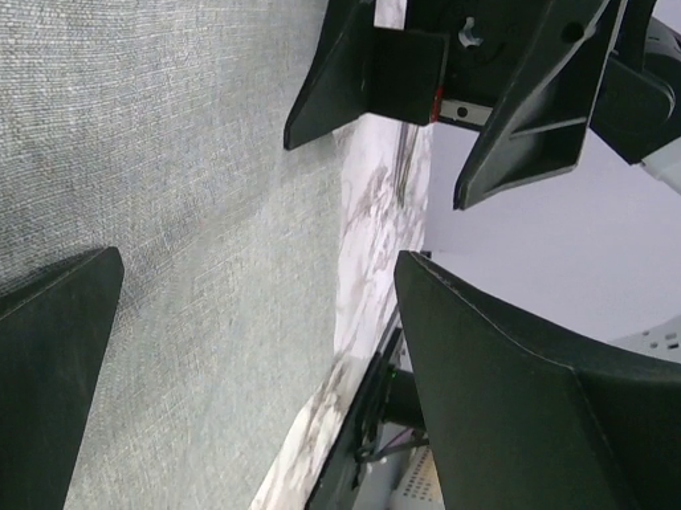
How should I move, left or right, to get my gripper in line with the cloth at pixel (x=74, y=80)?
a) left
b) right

a)

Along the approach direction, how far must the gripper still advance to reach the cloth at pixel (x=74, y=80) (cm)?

2.5 centimetres

